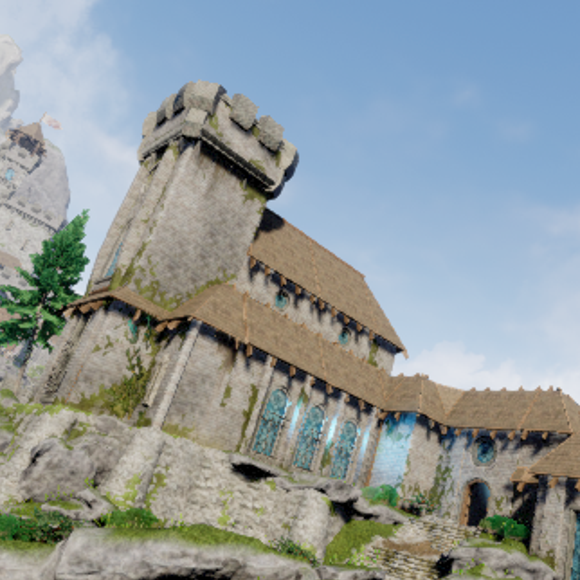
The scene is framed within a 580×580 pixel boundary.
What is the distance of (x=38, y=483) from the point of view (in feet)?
87.0

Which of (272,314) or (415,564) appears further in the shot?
(272,314)

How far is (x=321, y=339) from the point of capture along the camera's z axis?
124ft

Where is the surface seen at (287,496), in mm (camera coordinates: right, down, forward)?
(-5, 10218, 28618)

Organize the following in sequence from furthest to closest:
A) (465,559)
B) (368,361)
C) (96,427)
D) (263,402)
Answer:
(368,361)
(263,402)
(96,427)
(465,559)

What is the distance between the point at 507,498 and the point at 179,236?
24.1 metres

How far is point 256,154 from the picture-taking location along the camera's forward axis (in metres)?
37.6

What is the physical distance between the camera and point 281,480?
29.2 metres

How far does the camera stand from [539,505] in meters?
27.2

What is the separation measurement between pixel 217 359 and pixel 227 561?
47.8 feet

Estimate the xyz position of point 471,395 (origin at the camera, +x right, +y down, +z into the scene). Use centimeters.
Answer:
(1265, 740, 3851)

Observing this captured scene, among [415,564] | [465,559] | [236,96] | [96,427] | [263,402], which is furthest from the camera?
[236,96]

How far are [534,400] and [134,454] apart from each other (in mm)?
23241

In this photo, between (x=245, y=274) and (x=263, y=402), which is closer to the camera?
(x=263, y=402)

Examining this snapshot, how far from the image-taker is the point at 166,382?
2988 centimetres

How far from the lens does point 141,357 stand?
32065mm

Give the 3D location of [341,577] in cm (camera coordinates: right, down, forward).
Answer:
(161, 877, 1732)

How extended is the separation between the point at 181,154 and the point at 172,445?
17.2 m

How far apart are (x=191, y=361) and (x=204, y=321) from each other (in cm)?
210

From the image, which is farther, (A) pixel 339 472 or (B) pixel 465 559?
(A) pixel 339 472

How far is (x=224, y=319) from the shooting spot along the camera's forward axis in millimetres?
31826

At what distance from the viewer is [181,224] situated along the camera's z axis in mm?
34431

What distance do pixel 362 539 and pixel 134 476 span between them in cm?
1137
